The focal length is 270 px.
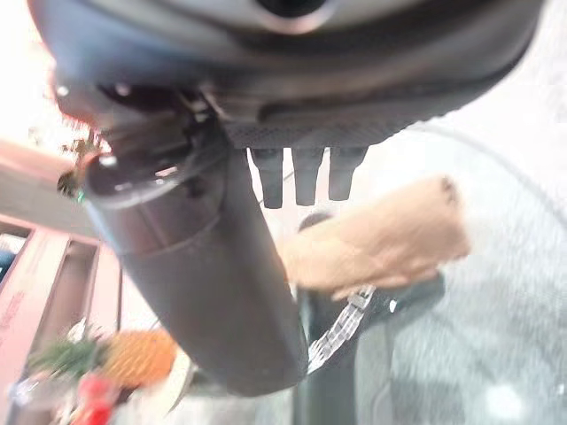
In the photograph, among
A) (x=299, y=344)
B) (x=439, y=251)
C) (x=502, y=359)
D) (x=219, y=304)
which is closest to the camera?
(x=219, y=304)

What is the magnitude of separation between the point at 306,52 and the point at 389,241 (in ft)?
0.855

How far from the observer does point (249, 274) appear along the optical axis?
7.8cm

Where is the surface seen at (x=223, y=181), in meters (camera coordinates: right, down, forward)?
(-0.014, -0.010, 0.066)

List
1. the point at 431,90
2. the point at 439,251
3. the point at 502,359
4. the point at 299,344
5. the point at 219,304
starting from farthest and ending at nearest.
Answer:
the point at 502,359 → the point at 439,251 → the point at 299,344 → the point at 219,304 → the point at 431,90

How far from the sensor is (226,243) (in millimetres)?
70

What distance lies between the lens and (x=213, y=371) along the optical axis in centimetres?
9.5

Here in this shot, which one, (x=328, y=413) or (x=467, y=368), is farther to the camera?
(x=467, y=368)

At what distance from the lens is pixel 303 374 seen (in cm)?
11.7

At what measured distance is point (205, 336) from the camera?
0.084 meters

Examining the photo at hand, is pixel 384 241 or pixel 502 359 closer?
pixel 384 241

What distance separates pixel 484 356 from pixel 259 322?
0.554 metres

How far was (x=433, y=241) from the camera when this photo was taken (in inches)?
10.08

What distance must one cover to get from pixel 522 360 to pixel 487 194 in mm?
303

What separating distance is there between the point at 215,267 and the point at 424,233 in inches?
9.64

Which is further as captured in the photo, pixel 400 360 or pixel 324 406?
pixel 400 360

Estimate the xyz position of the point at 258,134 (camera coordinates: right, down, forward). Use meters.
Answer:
(-0.006, -0.022, 0.066)

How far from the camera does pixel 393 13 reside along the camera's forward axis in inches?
1.76

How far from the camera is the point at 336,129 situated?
65 millimetres

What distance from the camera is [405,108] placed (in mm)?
57

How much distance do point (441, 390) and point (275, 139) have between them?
617 mm

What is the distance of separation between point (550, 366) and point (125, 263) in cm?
59.6

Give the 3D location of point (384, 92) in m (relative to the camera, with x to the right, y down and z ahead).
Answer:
(0.021, -0.026, 0.053)
